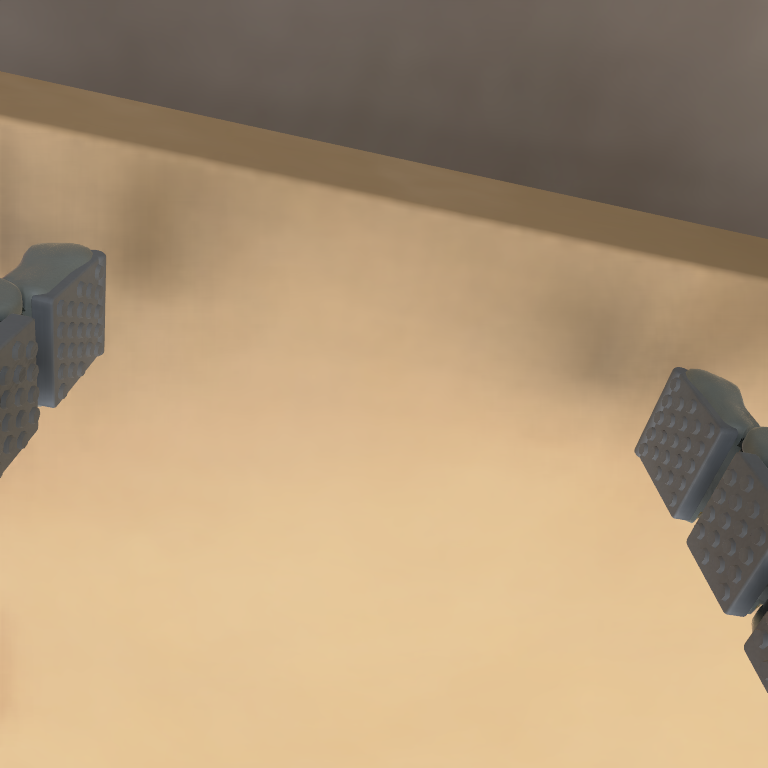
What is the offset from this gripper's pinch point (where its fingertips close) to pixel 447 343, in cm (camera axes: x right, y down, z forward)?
(1.4, -0.4, 1.7)

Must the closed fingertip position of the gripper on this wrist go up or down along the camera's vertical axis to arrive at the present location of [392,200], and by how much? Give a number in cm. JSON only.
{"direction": "up", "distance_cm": 3.3}

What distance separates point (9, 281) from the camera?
12.0cm

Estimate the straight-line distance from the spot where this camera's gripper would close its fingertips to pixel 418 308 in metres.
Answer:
0.018

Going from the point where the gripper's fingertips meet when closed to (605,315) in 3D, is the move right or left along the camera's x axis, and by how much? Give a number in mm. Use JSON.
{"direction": "right", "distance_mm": 49}

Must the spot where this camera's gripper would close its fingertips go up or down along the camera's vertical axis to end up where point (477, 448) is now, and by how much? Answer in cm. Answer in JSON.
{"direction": "down", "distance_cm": 2.2}

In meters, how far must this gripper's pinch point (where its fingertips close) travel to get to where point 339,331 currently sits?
0.021

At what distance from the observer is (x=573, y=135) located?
0.854m

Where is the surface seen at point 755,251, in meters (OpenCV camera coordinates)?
(0.092, -0.033, 0.178)

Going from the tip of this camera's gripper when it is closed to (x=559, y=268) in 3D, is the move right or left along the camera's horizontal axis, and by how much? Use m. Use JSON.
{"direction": "right", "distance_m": 0.037}

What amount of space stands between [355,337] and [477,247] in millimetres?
35

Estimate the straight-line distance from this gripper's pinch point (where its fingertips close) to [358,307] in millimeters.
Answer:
19

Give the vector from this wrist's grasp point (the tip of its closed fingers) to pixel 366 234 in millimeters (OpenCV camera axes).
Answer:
(-5, -26, 4)

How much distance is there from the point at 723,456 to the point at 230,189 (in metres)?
0.110

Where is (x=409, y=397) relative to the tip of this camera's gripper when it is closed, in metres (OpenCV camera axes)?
(0.005, 0.009, 0.025)

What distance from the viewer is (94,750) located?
0.248 meters

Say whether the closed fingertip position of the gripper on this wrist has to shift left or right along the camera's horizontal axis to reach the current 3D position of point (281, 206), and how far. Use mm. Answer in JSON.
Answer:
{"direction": "left", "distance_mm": 23}

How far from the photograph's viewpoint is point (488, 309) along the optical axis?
162 millimetres

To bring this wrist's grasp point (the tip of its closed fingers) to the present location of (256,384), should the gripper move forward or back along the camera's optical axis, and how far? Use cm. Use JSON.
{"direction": "forward", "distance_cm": 2.3}
